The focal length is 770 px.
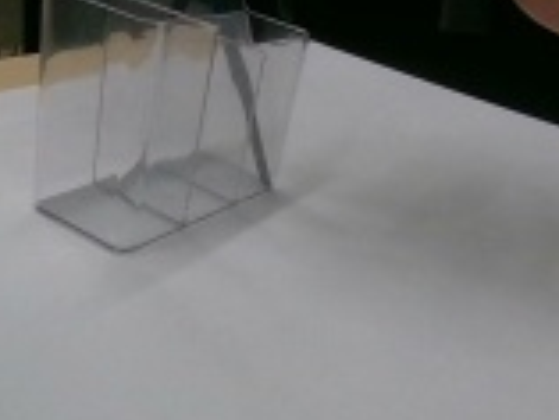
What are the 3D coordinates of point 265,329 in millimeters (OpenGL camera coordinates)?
(-6, -48, -305)

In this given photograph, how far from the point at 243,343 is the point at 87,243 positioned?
90 mm

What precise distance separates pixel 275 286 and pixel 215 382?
7.6 cm

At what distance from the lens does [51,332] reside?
0.273 metres

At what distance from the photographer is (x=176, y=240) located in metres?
0.355

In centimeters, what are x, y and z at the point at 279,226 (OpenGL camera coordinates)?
(-0.1, -0.9, -39.0)

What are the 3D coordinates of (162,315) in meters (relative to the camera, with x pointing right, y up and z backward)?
(-0.046, -0.042, -0.299)

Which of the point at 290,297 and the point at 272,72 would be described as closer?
the point at 290,297

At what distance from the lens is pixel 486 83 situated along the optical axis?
0.974m

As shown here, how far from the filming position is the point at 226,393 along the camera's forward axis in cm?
26.4

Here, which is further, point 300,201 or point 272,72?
point 300,201

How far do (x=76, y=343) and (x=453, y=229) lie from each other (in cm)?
23.6

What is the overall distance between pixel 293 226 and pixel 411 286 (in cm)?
6.8

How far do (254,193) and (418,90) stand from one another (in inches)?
12.13

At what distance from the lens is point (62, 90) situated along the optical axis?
0.321m

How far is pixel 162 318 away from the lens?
296mm

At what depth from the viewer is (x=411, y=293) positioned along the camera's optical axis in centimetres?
35.6

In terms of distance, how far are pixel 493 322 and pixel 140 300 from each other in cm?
15.9

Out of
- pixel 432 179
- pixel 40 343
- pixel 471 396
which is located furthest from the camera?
pixel 432 179

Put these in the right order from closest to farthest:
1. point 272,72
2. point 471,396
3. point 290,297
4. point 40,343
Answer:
1. point 40,343
2. point 471,396
3. point 290,297
4. point 272,72

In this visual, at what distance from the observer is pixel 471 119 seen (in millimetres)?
633

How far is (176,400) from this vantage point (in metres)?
0.255

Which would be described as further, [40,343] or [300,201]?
[300,201]
